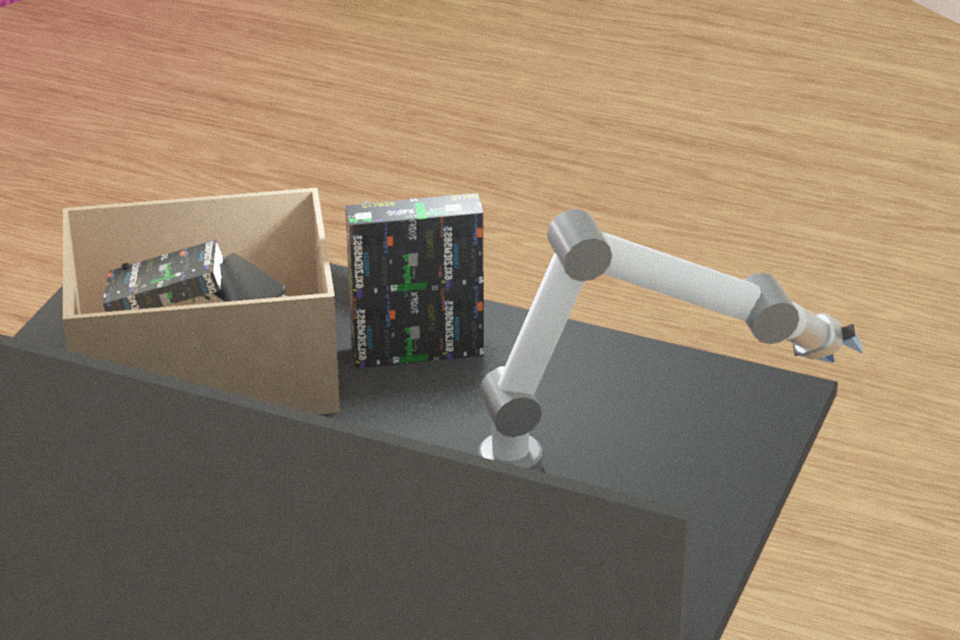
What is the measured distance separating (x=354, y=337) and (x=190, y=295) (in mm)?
272

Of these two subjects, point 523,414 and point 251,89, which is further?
point 251,89

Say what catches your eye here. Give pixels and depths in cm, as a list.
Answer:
- phone (246, 281): 372.1 cm

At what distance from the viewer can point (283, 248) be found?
391.7cm

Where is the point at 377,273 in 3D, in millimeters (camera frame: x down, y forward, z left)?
(-72, 3747, 158)

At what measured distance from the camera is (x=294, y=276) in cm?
395.2

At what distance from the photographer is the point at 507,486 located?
10.001 feet

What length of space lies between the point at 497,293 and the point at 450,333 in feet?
5.730

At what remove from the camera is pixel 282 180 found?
19.594 ft

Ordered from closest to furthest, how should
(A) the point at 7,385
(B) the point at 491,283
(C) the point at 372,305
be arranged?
1. (A) the point at 7,385
2. (C) the point at 372,305
3. (B) the point at 491,283

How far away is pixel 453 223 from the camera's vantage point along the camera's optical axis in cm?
371.5

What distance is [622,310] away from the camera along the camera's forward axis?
552.2 centimetres

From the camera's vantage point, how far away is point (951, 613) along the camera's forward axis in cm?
470.2

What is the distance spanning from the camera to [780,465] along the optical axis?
11.964ft

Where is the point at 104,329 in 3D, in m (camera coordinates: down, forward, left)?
(0.014, 3.605, 0.556)

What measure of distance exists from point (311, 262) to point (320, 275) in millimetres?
105

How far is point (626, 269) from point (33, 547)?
3.060ft

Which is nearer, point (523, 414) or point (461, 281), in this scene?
point (523, 414)
